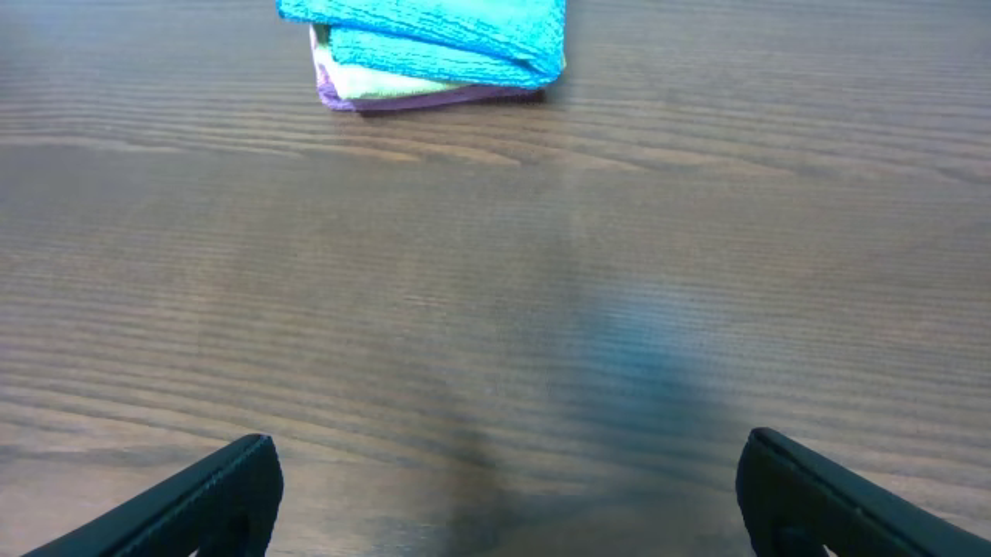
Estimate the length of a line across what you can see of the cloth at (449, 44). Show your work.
Physical span ≈ 13.1 cm
Edges: (330, 44), (562, 44)
Apparent span = 562 - 330 = 232 px
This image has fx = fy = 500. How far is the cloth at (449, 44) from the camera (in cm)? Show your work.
Depth = focal length × physical span / apparent span = 500 × 13.1 / 232 = 28.2 cm
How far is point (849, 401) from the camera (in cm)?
20.5
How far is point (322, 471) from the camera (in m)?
0.20
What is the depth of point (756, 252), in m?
0.25
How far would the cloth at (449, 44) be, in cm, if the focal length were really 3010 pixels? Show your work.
Depth = focal length × physical span / apparent span = 3010 × 13.1 / 232 = 170.0 cm
